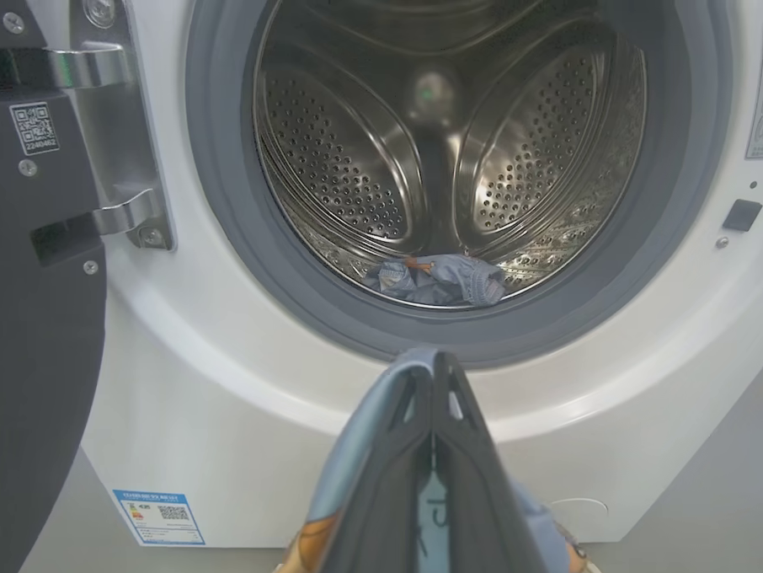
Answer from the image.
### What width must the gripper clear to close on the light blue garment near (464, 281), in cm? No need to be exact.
5 cm

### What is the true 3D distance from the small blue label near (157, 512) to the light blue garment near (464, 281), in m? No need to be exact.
0.36 m

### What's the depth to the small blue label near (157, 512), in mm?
383 mm

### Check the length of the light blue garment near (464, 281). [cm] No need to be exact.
14 cm

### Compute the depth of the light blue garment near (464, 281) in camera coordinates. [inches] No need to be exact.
16 in

